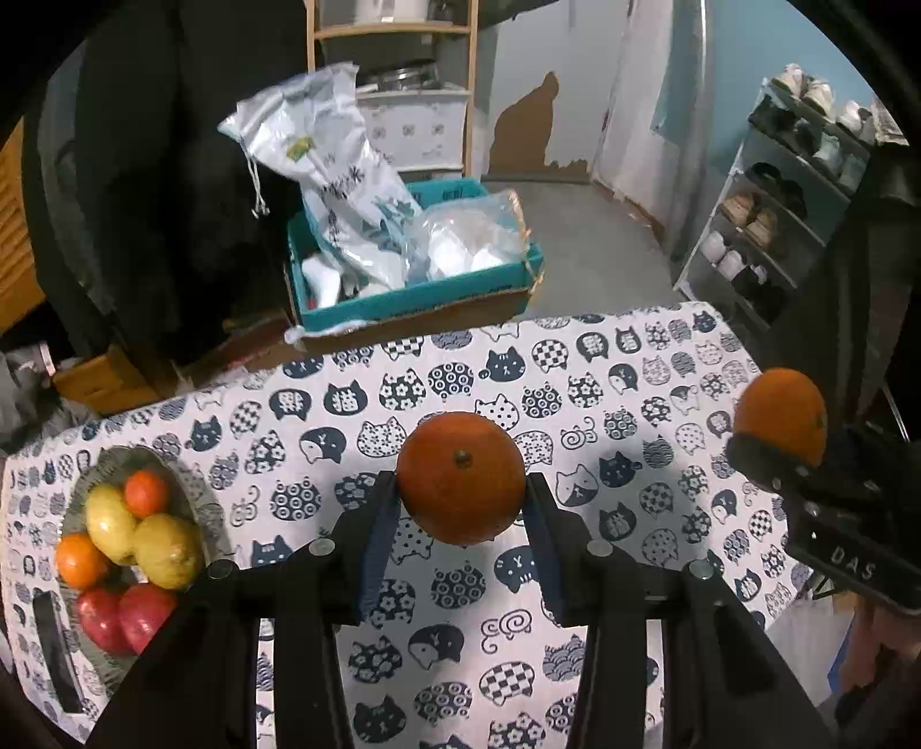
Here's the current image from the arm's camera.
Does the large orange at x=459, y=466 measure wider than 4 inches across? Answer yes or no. no
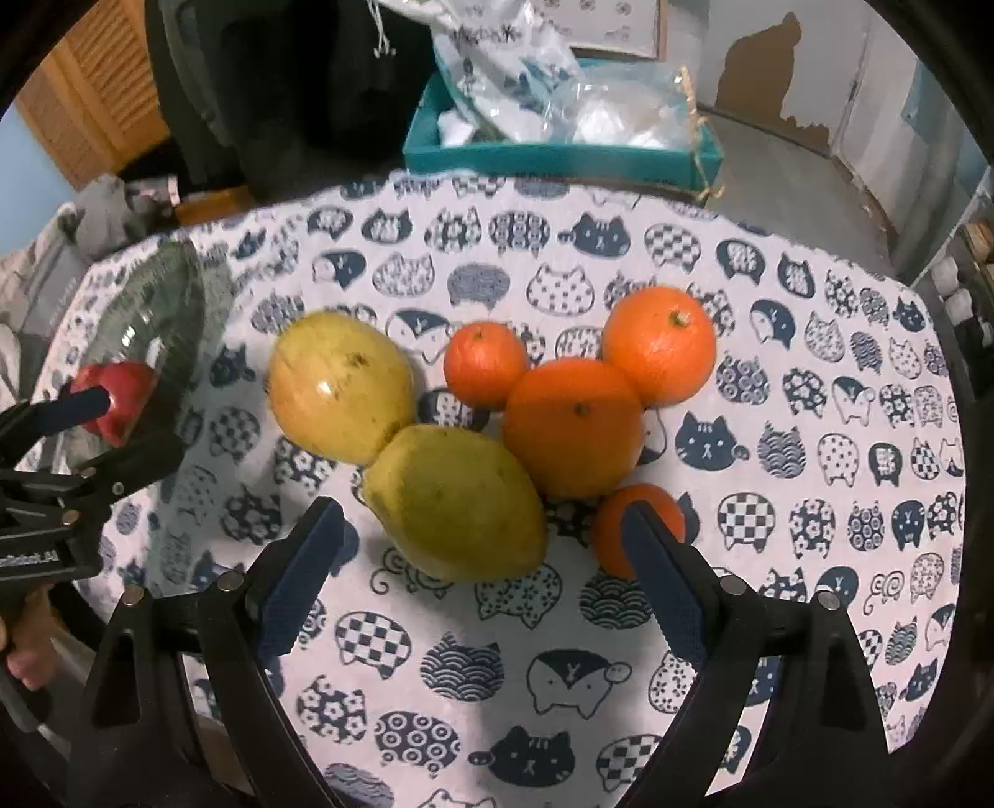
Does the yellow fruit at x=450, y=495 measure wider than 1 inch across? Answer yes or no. yes
